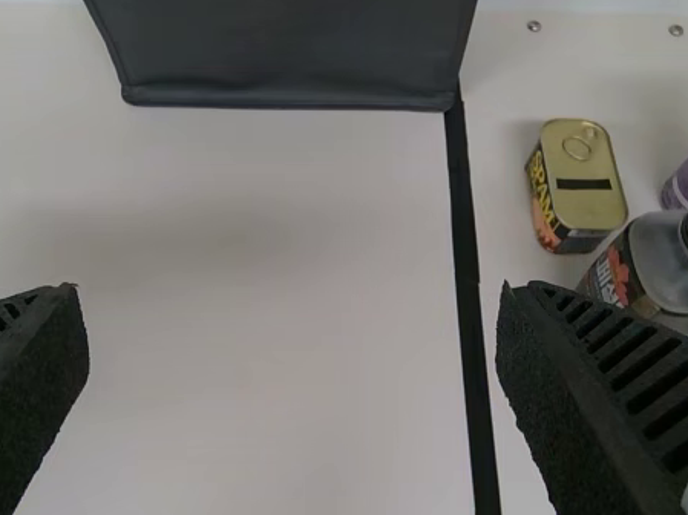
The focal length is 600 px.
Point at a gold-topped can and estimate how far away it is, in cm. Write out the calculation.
Position in the image: (573, 178)
Opposite edges: (567, 119), (585, 251)
Span in pixels = √((585 - 567)² + (251 - 119)²) = 133 px
Actual span ≈ 11.0 cm
Distance = focal length × actual span / span in pixels = 600 × 11.0 / 133 = 49.6 cm
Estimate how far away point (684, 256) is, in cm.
34.0
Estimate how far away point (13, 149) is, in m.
0.52
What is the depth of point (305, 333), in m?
0.46
